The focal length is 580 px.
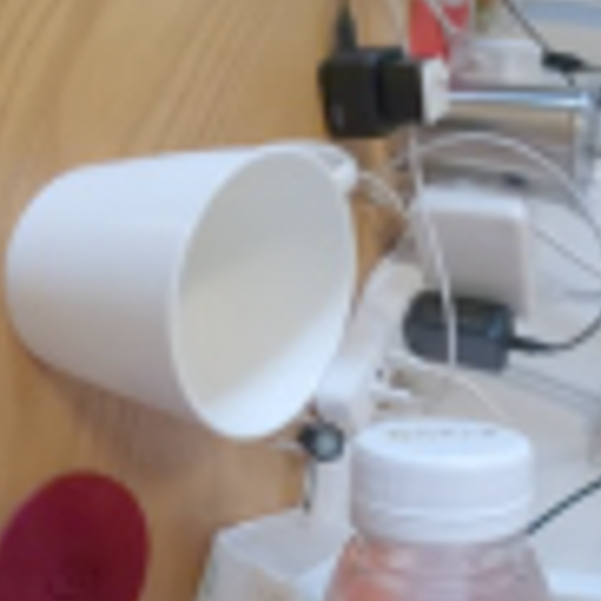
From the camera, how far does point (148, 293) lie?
4.72 inches

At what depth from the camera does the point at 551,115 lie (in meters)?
0.289

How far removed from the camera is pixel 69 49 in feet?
0.556

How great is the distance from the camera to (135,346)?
12.7cm

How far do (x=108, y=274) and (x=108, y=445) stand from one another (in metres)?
0.111

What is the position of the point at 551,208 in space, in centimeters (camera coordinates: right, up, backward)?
(18.7, 8.0, -41.7)

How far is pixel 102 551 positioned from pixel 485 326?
0.239 m

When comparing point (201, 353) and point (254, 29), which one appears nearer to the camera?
point (201, 353)

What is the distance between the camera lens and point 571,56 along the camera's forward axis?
39.3 centimetres

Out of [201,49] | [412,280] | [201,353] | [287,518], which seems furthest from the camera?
[412,280]

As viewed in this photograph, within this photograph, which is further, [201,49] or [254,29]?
[254,29]

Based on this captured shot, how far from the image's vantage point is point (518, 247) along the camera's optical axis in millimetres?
314

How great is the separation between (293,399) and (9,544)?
0.384ft

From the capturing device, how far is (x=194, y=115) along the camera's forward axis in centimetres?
22.5

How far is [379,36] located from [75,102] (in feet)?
0.661

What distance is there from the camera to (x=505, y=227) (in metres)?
0.310

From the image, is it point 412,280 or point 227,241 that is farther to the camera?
point 412,280

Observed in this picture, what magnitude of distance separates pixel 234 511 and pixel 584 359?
0.273 metres

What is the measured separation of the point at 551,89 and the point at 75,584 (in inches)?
13.31

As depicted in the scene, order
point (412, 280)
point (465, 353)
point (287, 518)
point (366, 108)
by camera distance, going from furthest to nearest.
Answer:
point (412, 280) > point (465, 353) > point (287, 518) > point (366, 108)

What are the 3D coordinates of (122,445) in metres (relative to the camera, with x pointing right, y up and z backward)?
(-0.074, -0.054, -0.222)

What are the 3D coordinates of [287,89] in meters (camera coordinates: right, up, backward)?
(-0.011, 0.103, -0.267)

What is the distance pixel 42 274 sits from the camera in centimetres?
15.1
